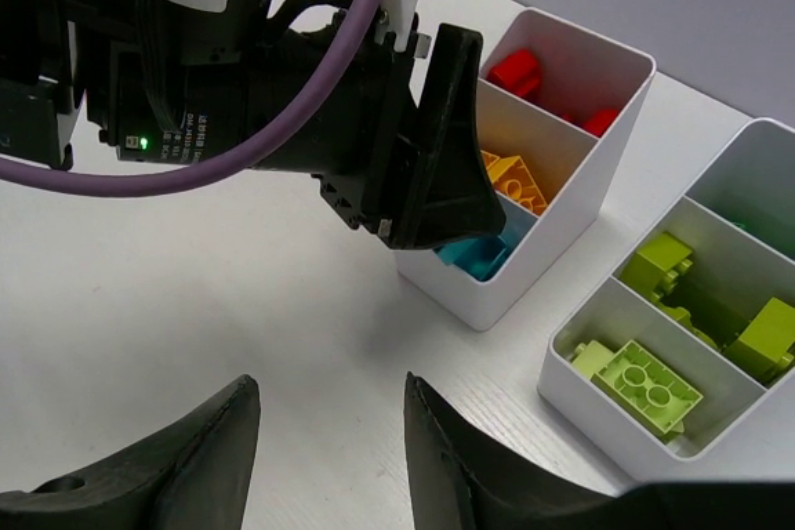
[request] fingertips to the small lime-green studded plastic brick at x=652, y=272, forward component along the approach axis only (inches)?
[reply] Roughly 5.1 inches ahead of the tips.
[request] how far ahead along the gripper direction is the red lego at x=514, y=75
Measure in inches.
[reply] Around 10.6 inches to go.
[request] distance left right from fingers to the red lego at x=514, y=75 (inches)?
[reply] Probably 4.3 inches right.
